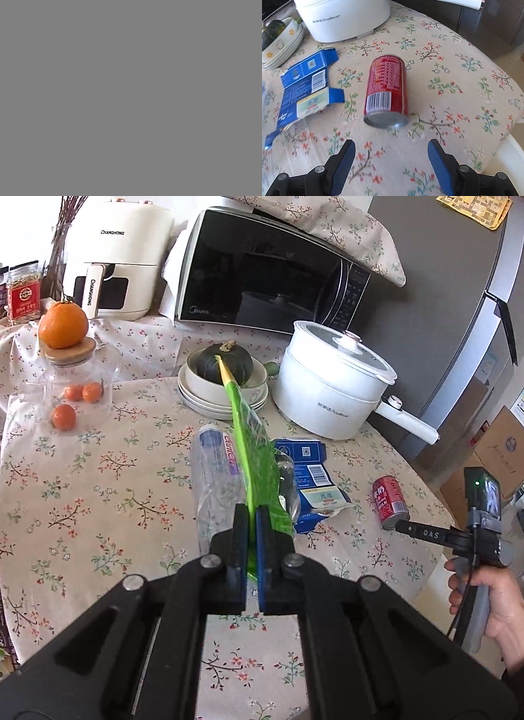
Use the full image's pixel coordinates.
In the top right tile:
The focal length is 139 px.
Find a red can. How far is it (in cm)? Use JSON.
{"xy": [386, 90], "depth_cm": 14.4}
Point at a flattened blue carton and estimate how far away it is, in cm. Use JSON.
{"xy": [310, 83], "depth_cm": 22.2}
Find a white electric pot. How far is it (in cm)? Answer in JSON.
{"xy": [346, 4], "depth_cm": 18.6}
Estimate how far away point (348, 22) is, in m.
0.222
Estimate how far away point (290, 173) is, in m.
0.155
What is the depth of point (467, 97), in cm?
18.4
